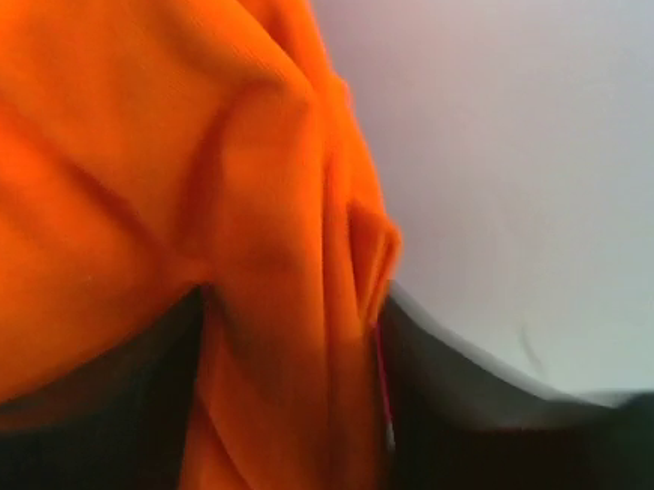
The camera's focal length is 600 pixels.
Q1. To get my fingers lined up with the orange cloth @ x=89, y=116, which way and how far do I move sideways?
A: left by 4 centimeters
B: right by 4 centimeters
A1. A

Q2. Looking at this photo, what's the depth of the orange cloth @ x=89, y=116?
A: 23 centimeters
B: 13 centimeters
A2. B

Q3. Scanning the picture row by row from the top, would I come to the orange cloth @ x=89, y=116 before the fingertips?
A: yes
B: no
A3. A

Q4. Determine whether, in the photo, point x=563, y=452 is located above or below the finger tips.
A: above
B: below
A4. B

